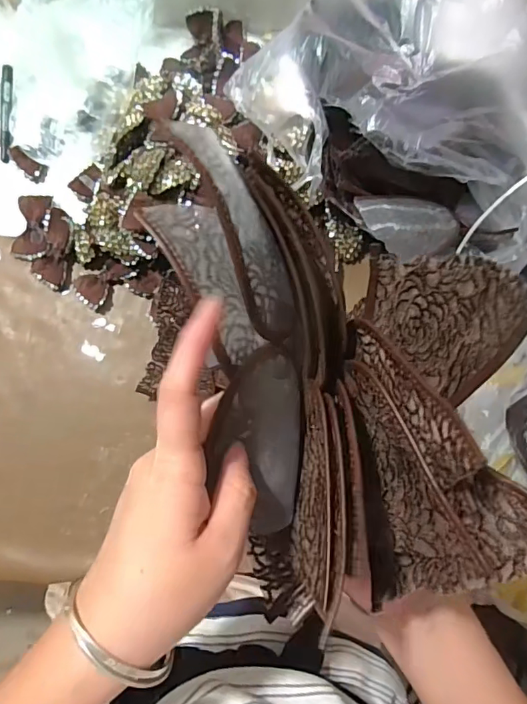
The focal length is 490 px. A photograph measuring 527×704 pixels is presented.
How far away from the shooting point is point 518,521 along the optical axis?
0.702ft

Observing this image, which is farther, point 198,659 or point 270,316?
point 198,659

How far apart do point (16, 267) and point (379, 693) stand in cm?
64.6

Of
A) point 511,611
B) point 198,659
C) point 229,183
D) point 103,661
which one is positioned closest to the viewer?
point 103,661

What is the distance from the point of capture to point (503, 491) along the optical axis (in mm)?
218

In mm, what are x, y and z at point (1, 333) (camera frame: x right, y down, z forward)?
(-350, -23, 654)

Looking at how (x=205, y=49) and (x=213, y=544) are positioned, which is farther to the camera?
(x=205, y=49)

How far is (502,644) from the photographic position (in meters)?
1.270

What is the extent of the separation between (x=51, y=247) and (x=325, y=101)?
1.297 ft

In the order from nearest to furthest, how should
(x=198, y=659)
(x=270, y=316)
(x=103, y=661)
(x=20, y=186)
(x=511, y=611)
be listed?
(x=103, y=661) → (x=270, y=316) → (x=198, y=659) → (x=511, y=611) → (x=20, y=186)

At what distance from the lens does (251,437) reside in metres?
0.267

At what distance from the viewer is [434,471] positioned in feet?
0.766

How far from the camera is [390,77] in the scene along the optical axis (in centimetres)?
47.1

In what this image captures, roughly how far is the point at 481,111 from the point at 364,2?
0.530 feet

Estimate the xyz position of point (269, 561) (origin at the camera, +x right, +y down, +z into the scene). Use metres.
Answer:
(0.003, 0.125, 0.289)

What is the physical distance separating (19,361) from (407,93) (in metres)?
0.559

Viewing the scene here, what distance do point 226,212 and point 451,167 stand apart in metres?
0.364

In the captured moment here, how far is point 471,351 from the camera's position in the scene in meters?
0.237

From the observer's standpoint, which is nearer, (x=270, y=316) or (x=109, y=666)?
(x=109, y=666)

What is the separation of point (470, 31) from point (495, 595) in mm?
641

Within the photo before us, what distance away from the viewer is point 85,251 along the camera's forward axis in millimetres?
652

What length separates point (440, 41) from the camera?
18.97 inches

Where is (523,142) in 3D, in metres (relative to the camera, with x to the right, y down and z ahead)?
(0.294, -0.236, 0.572)
